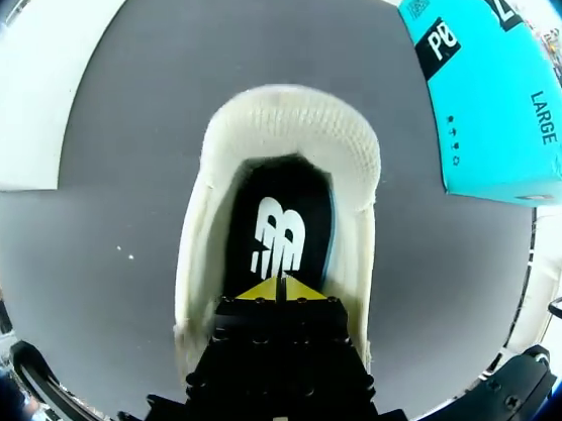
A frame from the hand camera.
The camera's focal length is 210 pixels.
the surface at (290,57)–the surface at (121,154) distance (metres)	0.173
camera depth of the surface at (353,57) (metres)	0.162
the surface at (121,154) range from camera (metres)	0.143
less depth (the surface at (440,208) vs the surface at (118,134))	surface at (118,134)
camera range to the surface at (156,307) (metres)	0.148
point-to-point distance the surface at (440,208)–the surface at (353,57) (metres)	0.174
